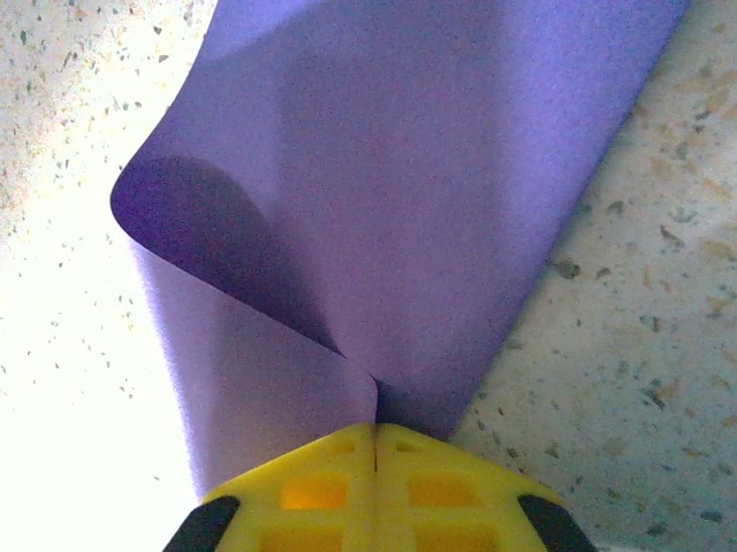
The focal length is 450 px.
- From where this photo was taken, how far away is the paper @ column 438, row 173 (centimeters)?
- Estimated at 8.5 cm.
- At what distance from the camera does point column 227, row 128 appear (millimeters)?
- About 107 mm.
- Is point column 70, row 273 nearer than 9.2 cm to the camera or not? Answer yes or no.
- no
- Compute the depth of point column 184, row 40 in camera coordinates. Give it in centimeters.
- About 11.3 cm.
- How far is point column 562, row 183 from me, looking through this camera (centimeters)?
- It's roughly 7.5 cm from the lens.
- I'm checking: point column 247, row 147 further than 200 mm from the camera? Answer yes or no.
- no
